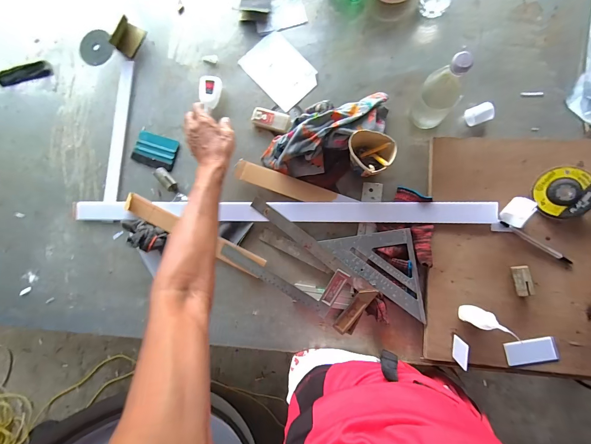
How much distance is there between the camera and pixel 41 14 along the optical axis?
709mm

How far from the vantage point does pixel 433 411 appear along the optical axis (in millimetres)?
335

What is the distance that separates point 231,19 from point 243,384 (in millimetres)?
1387

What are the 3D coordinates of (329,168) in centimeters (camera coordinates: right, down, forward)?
(6.9, -10.6, 57.2)

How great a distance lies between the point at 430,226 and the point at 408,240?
47 millimetres

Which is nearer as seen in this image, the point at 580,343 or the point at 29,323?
the point at 580,343

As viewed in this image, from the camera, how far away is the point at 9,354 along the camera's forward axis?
145.0 centimetres

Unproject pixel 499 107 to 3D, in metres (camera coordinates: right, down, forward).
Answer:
(0.402, -0.225, 0.562)

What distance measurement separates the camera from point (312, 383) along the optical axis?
45.9 cm

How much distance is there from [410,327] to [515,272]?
0.209m

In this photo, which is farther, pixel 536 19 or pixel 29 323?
pixel 29 323

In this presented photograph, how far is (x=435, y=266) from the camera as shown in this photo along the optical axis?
54.0 centimetres

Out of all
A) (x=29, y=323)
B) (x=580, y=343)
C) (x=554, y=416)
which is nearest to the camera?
(x=580, y=343)

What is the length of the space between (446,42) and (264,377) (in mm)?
1387

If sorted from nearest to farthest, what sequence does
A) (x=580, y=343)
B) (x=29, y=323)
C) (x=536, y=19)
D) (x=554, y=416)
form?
1. (x=580, y=343)
2. (x=536, y=19)
3. (x=29, y=323)
4. (x=554, y=416)

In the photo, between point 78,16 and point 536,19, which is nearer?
point 536,19

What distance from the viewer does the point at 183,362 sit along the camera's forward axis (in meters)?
0.250

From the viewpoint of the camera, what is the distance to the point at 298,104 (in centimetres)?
61.8

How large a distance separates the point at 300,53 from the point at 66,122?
564mm

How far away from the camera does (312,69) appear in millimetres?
620

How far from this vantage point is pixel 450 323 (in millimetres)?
525

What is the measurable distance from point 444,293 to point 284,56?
592mm

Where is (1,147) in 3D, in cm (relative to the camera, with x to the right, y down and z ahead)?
(-72.4, -18.4, 70.3)
